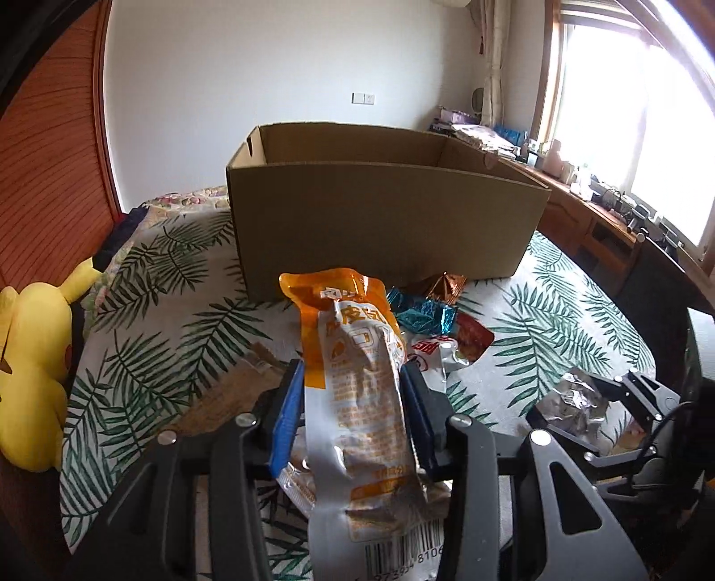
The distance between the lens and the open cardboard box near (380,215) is 20.0 cm.
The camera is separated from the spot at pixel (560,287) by 30.4 cm.
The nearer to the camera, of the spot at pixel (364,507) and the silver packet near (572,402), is the spot at pixel (364,507).
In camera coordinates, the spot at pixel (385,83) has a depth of 158.2 cm.
